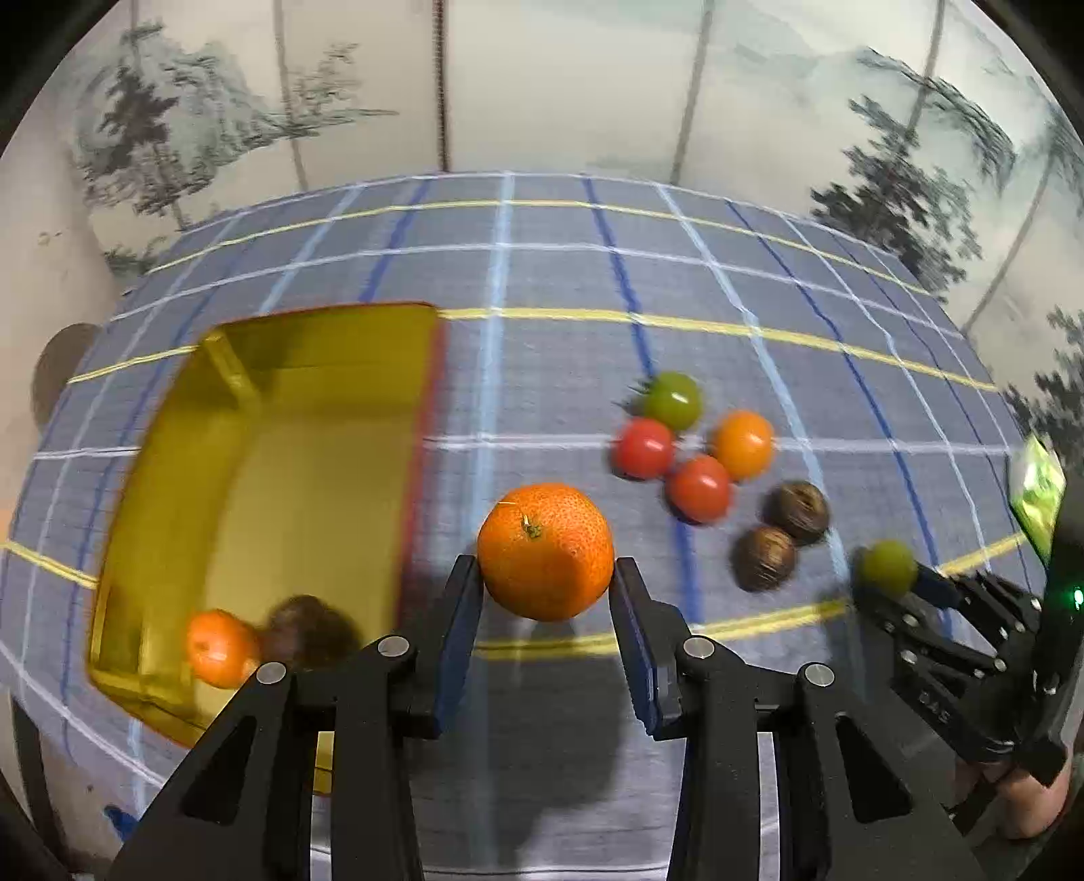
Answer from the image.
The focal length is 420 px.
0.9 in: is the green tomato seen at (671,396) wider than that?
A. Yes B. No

A. Yes

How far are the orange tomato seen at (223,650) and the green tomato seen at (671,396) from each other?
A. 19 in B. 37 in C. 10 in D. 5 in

C. 10 in

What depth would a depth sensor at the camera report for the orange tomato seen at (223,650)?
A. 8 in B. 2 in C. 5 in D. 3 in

C. 5 in

